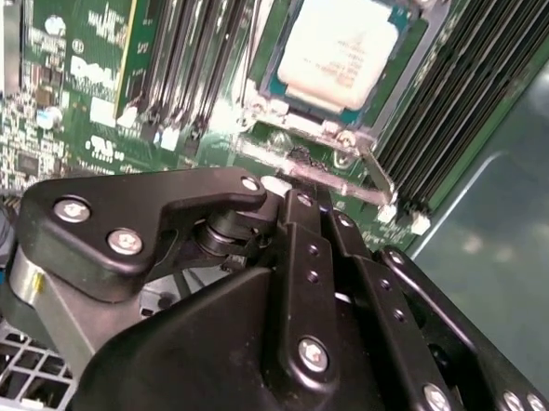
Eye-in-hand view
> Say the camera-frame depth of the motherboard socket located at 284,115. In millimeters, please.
Around 178 millimeters
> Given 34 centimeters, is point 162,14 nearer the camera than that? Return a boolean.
True
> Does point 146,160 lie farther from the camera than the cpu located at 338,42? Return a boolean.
True
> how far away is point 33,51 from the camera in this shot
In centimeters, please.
Around 16.9 centimeters
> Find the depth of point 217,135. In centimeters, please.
Around 18.9 centimeters
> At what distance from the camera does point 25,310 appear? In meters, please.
Around 0.075 meters
